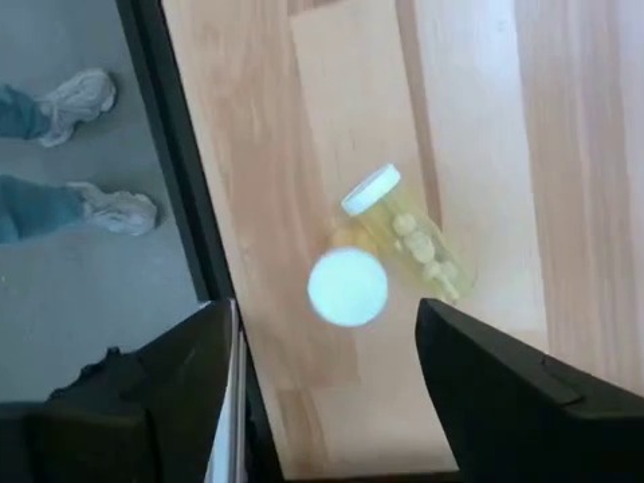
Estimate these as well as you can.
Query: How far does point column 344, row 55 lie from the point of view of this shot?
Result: About 18.6 cm.
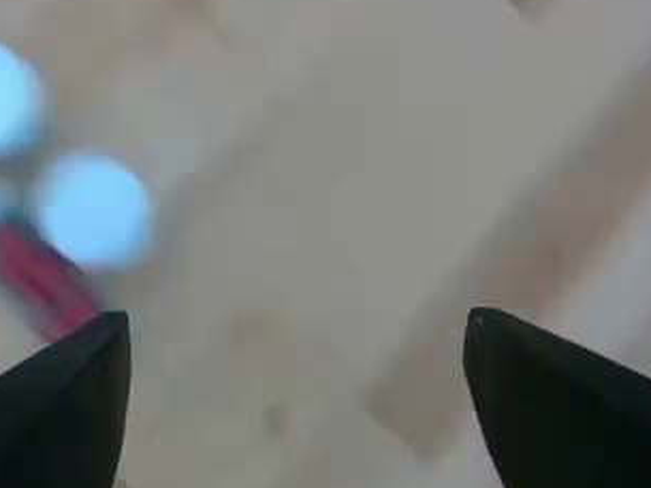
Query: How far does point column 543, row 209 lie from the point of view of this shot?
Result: About 27.8 cm.
